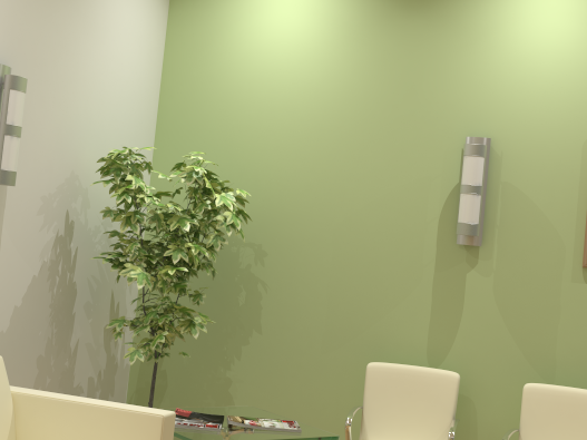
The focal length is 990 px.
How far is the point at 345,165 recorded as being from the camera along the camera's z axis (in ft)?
18.1

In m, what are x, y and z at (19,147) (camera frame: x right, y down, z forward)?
(-1.27, -0.34, 4.63)

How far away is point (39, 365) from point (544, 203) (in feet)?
8.87

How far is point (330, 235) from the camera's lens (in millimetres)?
5515

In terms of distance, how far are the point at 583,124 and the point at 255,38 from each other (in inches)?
75.7

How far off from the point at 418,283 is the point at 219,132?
4.79 feet

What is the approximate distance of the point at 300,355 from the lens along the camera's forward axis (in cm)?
553

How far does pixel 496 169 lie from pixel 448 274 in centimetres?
62

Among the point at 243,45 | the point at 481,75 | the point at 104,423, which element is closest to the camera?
the point at 104,423

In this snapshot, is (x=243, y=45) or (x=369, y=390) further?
(x=243, y=45)

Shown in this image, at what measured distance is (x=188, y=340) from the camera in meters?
5.76

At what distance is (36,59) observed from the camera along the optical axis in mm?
4692

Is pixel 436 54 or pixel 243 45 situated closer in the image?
pixel 436 54

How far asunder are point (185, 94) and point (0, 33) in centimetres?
158

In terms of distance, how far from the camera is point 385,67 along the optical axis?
5465 mm

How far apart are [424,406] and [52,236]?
2.07 meters

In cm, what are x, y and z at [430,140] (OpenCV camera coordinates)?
(75, -43, 536)

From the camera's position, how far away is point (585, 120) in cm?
510

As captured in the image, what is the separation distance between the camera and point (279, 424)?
455 centimetres

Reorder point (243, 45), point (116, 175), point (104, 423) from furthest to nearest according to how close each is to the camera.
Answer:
point (243, 45) → point (116, 175) → point (104, 423)

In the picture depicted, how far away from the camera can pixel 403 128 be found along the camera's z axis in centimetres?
542

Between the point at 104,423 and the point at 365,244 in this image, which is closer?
the point at 104,423

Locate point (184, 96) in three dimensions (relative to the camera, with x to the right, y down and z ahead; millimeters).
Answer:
(-645, -733, 5853)
